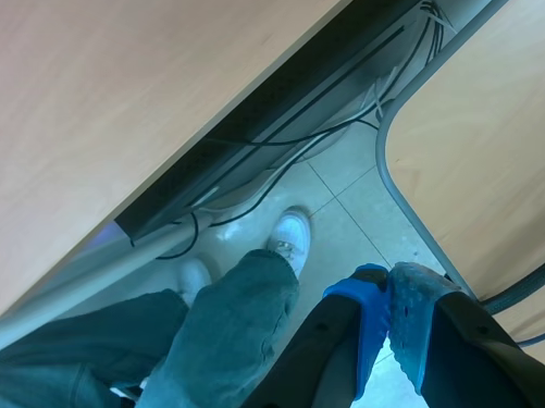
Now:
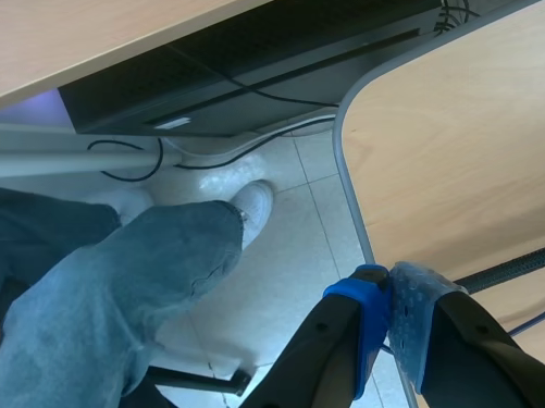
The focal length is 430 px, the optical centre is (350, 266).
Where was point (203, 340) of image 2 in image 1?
hidden
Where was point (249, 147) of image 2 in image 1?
[270, 184]
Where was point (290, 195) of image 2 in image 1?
[323, 213]
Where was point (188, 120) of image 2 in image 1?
[217, 188]
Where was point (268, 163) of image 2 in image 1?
[292, 192]
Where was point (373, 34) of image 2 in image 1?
[365, 49]
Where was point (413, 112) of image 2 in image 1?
[448, 123]
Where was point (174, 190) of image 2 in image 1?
[217, 247]
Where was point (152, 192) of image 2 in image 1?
[200, 255]
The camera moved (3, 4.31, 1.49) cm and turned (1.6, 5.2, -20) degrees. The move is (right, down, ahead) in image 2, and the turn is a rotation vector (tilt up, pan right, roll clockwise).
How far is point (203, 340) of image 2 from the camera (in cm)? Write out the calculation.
Match in image 1: hidden, so can't triangulate
Estimated depth ≈ 125.3 cm
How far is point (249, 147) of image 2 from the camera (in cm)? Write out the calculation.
Match in image 1: (270, 184)
Lens distortion: small
With the camera's turn undone = (270, 184) rotated by (-1.6, -5.2, 20) degrees = (262, 165)
Disparity in y = 165 - 147 = 18 px
Pixels from centre = 165 - 266 = -101 px
Depth = (focal length · move down - pixels from centre · move ahead) / disparity = (430 · 4.31 - (-101) · 1.49) / 18 = (1853.3 - (-150.49)) / 18 = 2003.79 / 18 = 111.3 cm
